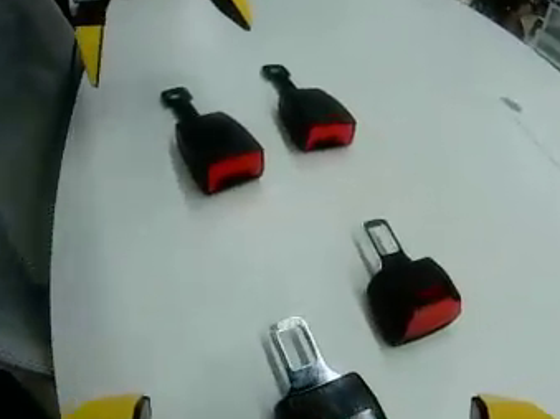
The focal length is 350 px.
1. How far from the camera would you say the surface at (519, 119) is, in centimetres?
About 48.0 centimetres.
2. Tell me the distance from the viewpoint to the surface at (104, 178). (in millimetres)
About 266 millimetres.
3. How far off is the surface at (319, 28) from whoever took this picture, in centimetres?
About 52.7 centimetres.
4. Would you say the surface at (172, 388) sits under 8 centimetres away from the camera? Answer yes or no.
No.
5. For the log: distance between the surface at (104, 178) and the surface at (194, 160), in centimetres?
About 8.2 centimetres.
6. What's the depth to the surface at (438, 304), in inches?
About 7.6 inches.
